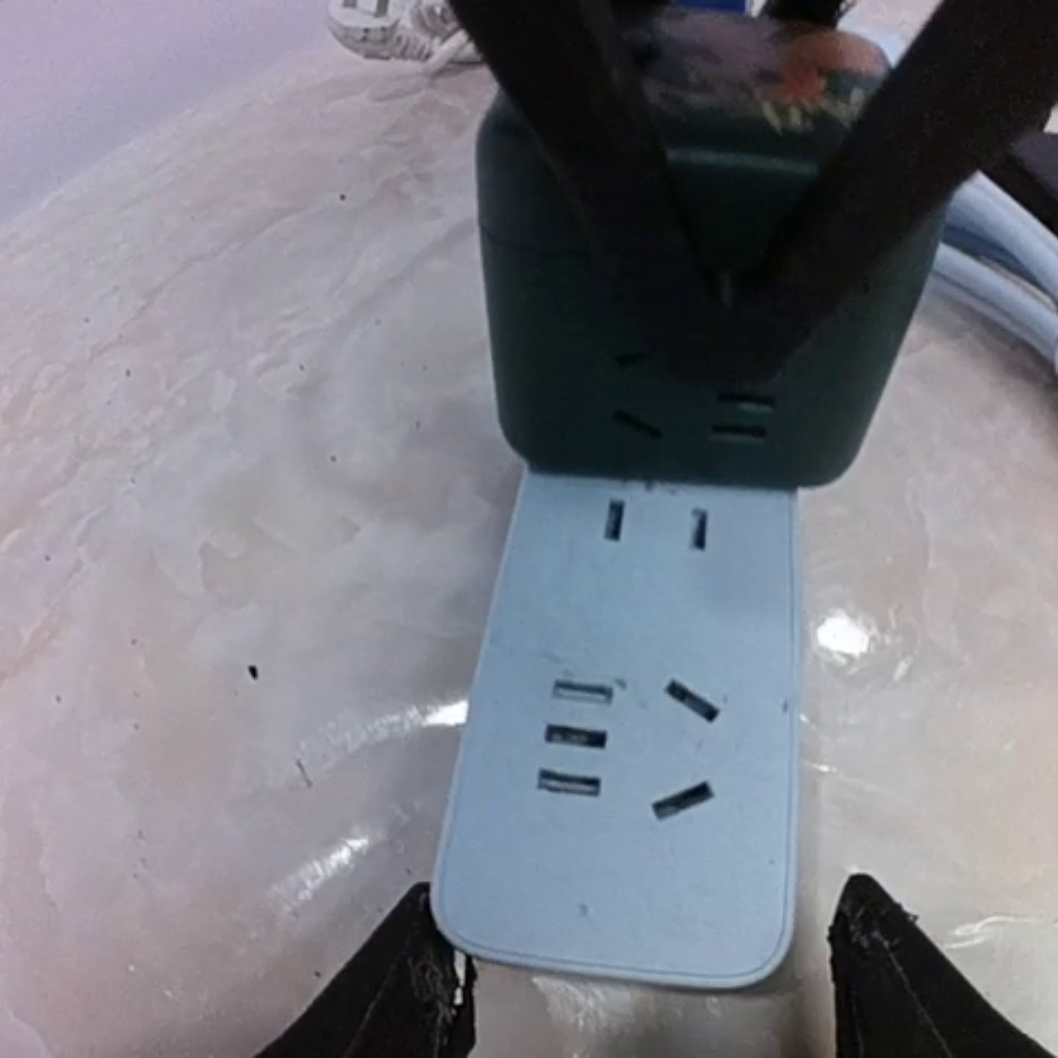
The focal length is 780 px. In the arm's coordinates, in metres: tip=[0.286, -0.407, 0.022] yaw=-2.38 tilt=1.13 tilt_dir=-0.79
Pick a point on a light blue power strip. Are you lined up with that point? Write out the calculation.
Light blue power strip: pixel (618, 843)
Spot straight below the gripper: (641, 915)
Gap right in the image: about -0.002 m
Gap up in the image: about 0.005 m
Image right, in the arm's axes = (cos(yaw), sin(yaw)) = (cos(-2.38), sin(-2.38)) = (-0.724, -0.690)
Image up, in the arm's axes = (-sin(yaw), cos(yaw)) = (0.690, -0.724)
Move = gap right * image right + gap up * image up = -0.002 * (-0.724, -0.690) + 0.005 * (0.690, -0.724) = (0.005, -0.002) m
Target = tip + move = (0.286, -0.407) + (0.005, -0.002) = (0.291, -0.409) m
Length of the move = sqrt(0.005^2 + (-0.002)^2) = 0.005 m
Lined up (within 0.02 m)? 0.005 < 0.02, so yes
